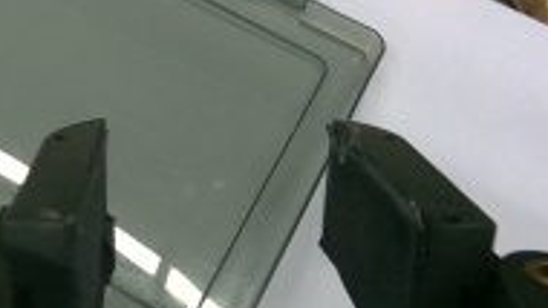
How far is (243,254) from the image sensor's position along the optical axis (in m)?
0.208

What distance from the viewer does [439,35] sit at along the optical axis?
0.243 m

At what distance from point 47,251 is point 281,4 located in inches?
7.21

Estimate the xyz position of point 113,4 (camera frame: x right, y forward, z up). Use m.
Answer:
(-0.060, 0.228, 0.056)

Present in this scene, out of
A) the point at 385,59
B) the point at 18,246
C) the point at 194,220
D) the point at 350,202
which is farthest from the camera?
the point at 385,59

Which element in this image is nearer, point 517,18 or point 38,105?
point 38,105

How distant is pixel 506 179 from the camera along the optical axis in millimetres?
231

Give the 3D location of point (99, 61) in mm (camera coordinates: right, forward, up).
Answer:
(-63, 220, 34)

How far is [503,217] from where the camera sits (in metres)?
0.227

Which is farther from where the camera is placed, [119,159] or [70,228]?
[119,159]

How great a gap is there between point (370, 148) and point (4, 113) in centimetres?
15.8

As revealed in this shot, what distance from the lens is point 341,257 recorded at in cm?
9.5

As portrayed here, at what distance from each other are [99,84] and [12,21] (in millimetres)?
42

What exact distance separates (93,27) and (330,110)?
0.091m

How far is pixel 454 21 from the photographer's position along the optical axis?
245mm

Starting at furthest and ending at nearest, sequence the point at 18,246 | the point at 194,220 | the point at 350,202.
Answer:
the point at 194,220, the point at 350,202, the point at 18,246

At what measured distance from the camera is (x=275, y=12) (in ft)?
0.773

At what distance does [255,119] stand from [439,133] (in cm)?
6.5

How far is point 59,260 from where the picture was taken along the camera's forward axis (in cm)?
6.8

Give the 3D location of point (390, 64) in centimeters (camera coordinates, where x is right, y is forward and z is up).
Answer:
(4.1, 23.7, 3.3)

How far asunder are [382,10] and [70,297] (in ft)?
0.647

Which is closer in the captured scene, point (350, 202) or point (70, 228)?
point (70, 228)

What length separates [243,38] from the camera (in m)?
0.231
